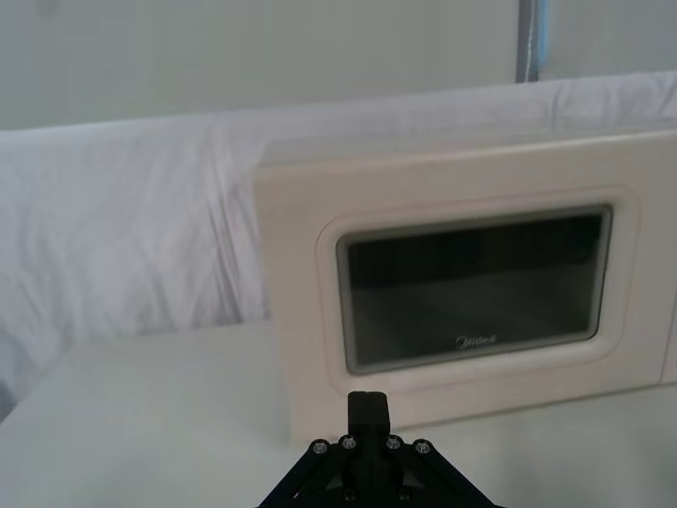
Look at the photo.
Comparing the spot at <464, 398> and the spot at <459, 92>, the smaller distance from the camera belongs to the spot at <464, 398>.
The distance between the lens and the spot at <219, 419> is 43 cm.
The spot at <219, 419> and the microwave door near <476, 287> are 29 cm apart.
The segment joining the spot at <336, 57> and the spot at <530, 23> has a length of 40 cm.
